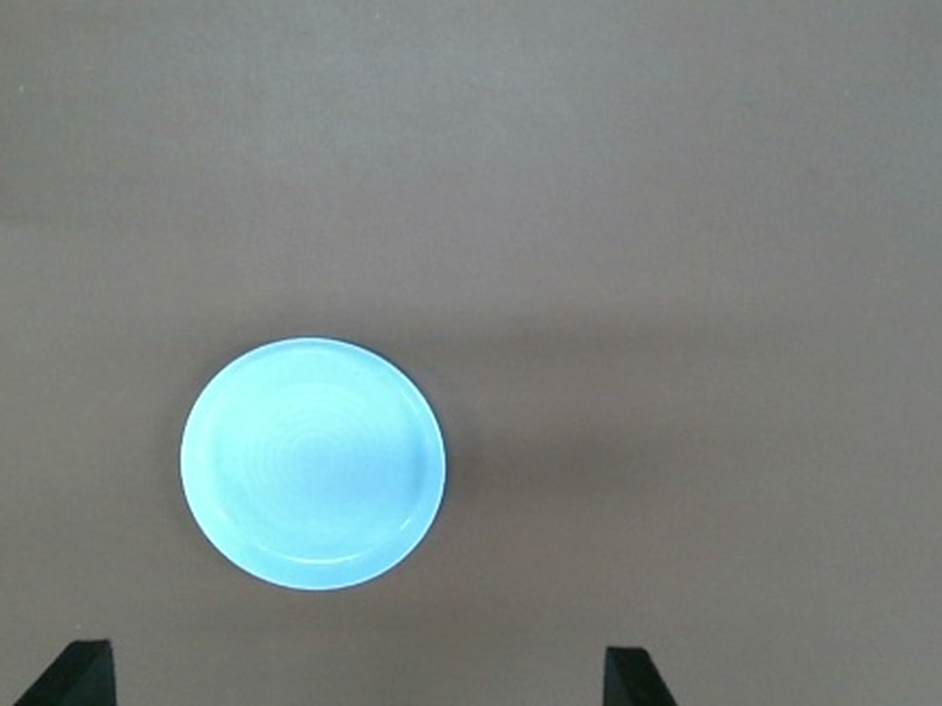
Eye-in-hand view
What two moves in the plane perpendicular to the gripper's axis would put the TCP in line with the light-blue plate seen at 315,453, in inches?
Aligning the claw with the light-blue plate seen at 315,453 in gripper coordinates takes 2.5 in to the left and 2.1 in down.
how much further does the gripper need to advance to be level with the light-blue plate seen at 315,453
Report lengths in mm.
The light-blue plate seen at 315,453: 432 mm.
